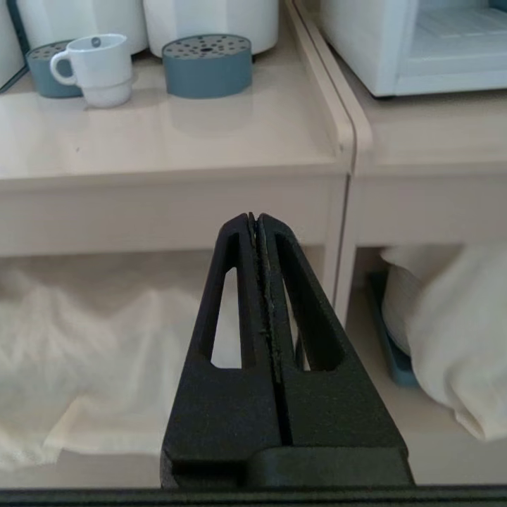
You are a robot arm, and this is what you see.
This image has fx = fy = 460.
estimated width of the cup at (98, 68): 96 millimetres
